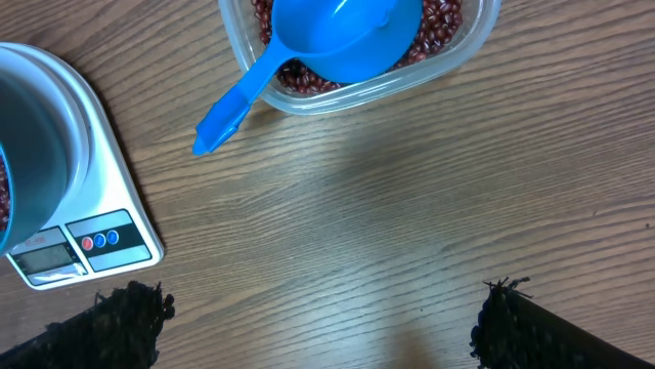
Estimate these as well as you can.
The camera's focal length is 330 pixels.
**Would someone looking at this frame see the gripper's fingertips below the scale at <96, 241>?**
yes

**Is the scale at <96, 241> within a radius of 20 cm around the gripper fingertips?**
no

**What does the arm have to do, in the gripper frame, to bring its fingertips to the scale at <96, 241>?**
left 21.6 cm, down 10.8 cm and forward 18.6 cm

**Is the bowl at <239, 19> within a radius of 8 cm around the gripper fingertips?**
no

